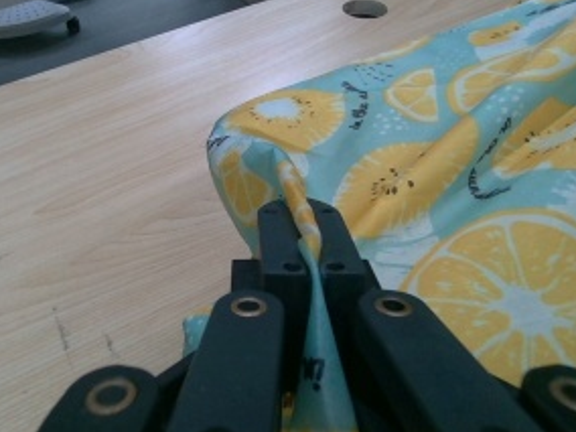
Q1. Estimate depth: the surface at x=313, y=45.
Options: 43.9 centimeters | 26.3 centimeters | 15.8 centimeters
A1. 43.9 centimeters

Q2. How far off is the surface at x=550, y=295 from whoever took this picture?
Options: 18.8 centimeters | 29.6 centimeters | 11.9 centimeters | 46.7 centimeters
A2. 11.9 centimeters

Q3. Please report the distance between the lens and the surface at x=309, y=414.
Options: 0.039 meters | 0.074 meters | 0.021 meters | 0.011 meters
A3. 0.074 meters

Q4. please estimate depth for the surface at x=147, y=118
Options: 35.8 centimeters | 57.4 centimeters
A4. 35.8 centimeters

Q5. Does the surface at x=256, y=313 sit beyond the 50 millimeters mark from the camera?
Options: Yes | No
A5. Yes

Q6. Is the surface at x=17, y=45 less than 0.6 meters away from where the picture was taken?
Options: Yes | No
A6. No

